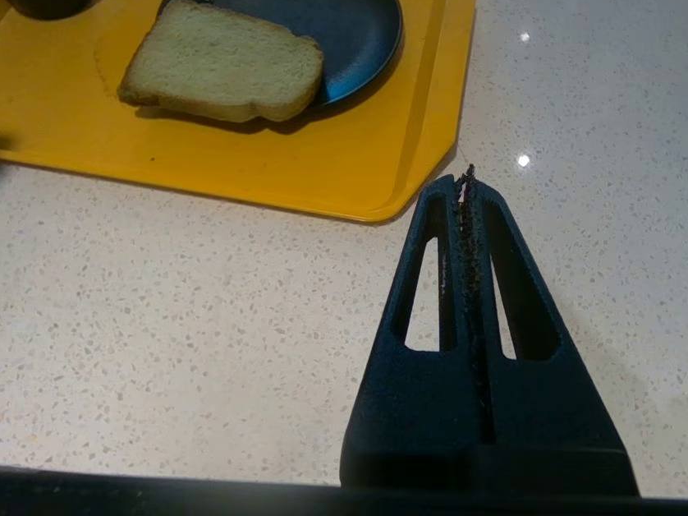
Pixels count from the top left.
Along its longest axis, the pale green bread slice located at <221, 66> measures 0.139 m.
